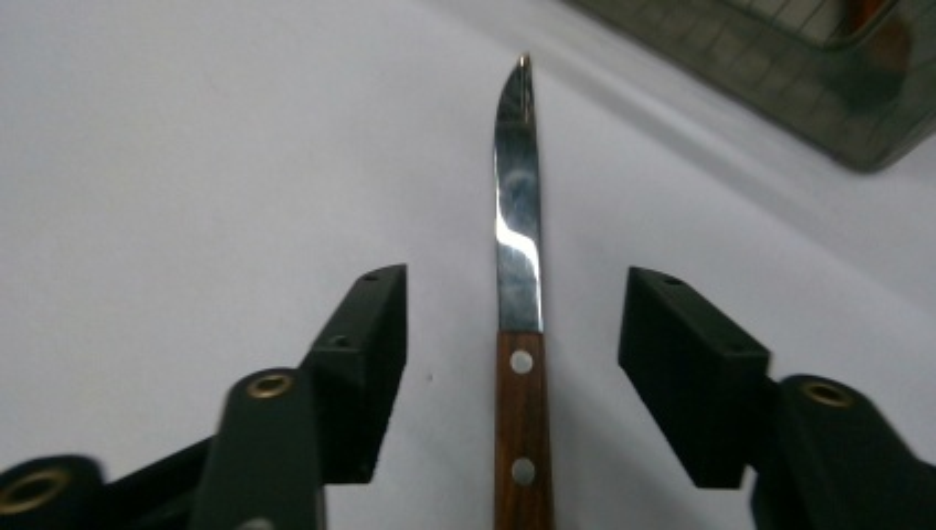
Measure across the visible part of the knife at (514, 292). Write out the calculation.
Physical span ~ 1.3 cm
Edge pixels: (497, 292), (541, 292)
Span in pixels = 541 - 497 = 44 px
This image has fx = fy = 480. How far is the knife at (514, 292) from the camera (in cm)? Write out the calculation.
Distance = focal length * physical span / span in pixels = 480 * 1.3 / 44 = 14.2 cm
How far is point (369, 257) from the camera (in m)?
0.15
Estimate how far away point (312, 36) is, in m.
0.19
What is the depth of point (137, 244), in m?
0.16
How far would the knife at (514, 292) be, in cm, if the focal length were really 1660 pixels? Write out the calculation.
Distance = focal length * physical span / span in pixels = 1660 * 1.3 / 44 = 49.0 cm
